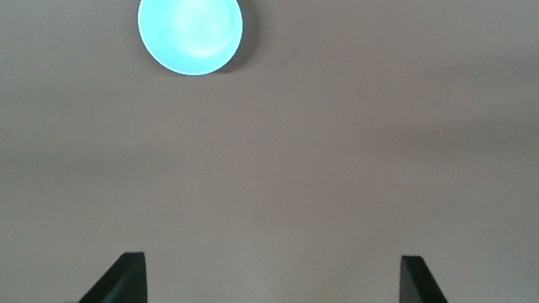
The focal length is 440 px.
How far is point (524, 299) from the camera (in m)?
0.65
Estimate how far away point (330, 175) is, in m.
0.60
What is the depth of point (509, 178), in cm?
59.5
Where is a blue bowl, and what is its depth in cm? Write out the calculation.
Position in the image: (190, 23)
Edge pixels: (138, 23), (243, 23)
Size in the image = 243 − 138 = 105 px
Actual size ≈ 12.3 cm
Distance = focal length × actual size ÷ size in the image = 440 × 12.3 ÷ 105 = 51.5 cm
